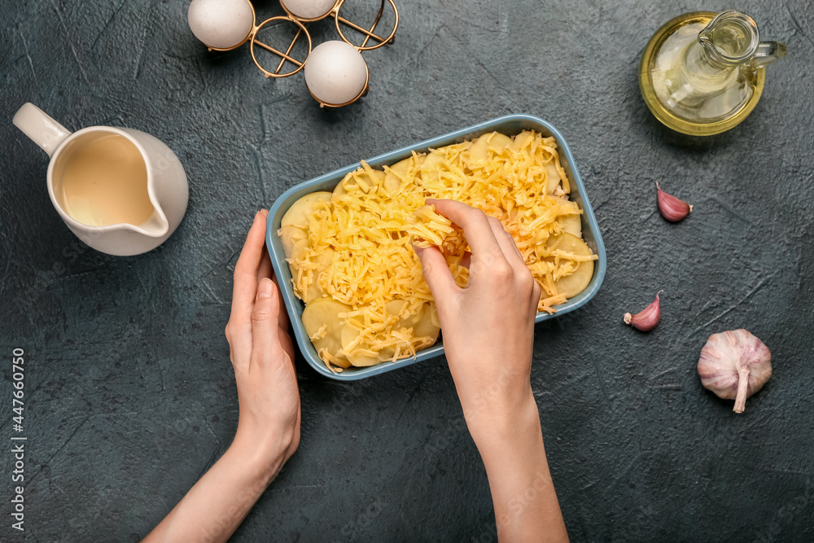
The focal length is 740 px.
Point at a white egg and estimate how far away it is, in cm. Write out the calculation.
Pixel: (335, 72)
Endpoints: (326, 41), (344, 102)
Span in pixels = sqrt((344 - 326)^2 + (102 - 41)^2) = 64 px
Physical span ≈ 4.6 cm
Distance from the camera = focal length * physical span / span in pixels = 740 * 4.6 / 64 = 53.2 cm
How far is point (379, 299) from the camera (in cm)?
50.1
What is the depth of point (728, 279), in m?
0.579
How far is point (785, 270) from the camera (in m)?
0.580
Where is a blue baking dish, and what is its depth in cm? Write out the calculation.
Pixel: (391, 159)
Endpoints: (281, 283), (581, 181)
Span in pixels = sqrt((581 - 281)^2 + (283 - 181)^2) = 317 px
Physical span ≈ 22.5 cm
Distance from the camera = focal length * physical span / span in pixels = 740 * 22.5 / 317 = 52.5 cm
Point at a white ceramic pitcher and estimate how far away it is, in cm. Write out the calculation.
Pixel: (156, 181)
Endpoints: (16, 113), (176, 227)
Span in pixels = sqrt((176 - 16)^2 + (227 - 113)^2) = 196 px
Physical span ≈ 13.3 cm
Distance from the camera = focal length * physical span / span in pixels = 740 * 13.3 / 196 = 50.2 cm
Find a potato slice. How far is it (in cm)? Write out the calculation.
Pixel: (581, 267)
Endpoints: (566, 233), (578, 293)
Span in pixels = sqrt((578 - 566)^2 + (293 - 233)^2) = 61 px
Physical span ≈ 4.3 cm
Distance from the camera = focal length * physical span / span in pixels = 740 * 4.3 / 61 = 52.2 cm
